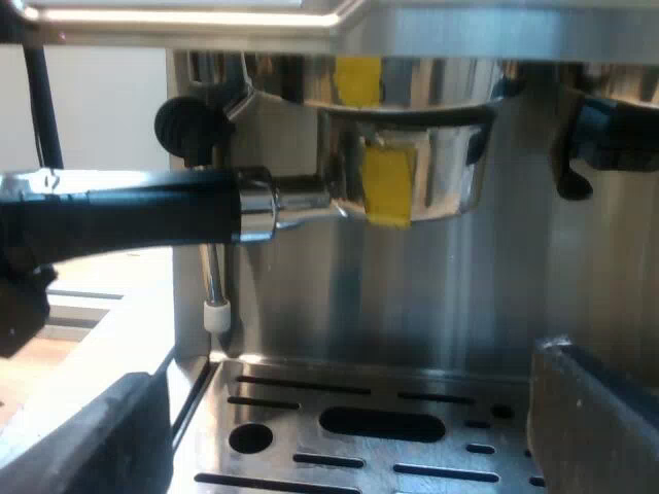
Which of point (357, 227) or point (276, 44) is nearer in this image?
point (276, 44)

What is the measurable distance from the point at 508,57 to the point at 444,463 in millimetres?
174

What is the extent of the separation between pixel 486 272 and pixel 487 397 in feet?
0.20

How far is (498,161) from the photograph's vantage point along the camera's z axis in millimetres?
278

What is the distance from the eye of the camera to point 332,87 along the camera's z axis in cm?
17.5

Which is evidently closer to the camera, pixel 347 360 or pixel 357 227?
pixel 357 227

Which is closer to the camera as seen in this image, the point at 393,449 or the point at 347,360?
the point at 393,449

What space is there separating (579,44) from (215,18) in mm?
85

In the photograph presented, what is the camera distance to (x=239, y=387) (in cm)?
30.3

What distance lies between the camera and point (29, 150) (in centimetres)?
86.7

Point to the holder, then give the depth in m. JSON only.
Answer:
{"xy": [402, 180], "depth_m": 0.219}

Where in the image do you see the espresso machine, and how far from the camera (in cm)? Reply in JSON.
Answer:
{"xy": [432, 298], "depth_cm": 30.4}

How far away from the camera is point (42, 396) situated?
30.7 cm

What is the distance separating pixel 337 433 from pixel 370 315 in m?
0.06

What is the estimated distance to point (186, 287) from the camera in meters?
0.32

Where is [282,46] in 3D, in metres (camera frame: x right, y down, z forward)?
(-0.014, -0.051, 0.152)

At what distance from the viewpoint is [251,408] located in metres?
0.29

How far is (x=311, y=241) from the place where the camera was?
29.9 cm

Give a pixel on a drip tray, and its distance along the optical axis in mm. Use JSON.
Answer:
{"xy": [412, 386], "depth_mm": 307}

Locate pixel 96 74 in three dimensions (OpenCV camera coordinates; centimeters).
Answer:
(-30.6, -23.3, 80.0)
